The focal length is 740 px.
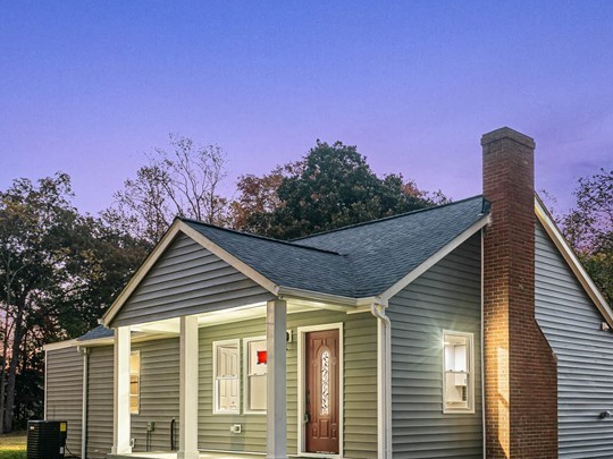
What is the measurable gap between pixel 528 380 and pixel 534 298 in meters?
1.54

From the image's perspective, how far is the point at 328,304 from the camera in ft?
36.5

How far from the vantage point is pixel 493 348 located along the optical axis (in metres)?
12.5

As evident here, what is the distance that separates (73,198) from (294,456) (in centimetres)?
2779

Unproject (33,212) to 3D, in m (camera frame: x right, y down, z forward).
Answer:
(-12.71, -0.79, 35.99)

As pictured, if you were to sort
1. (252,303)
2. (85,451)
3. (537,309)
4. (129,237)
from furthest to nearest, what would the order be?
(129,237), (85,451), (537,309), (252,303)

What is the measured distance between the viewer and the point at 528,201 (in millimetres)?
13045

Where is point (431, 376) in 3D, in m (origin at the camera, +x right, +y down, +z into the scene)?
(2.05, 2.41, 11.92)

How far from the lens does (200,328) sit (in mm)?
15088

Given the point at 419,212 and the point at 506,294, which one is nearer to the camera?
the point at 506,294

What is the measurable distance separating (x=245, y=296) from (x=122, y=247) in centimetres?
2714

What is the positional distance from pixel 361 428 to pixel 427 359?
5.06 feet

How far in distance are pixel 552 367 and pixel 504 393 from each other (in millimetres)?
1497

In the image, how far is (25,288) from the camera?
36269 millimetres

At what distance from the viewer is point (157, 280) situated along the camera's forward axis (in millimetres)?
13821

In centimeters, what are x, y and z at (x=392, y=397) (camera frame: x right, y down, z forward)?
(132, 257, 1122)

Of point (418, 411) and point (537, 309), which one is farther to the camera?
point (537, 309)

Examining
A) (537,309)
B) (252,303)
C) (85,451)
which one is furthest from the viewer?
(85,451)

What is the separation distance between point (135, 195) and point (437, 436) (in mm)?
27929

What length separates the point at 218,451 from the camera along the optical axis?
47.7 ft

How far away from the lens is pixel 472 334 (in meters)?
12.7

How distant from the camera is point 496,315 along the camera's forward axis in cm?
1256
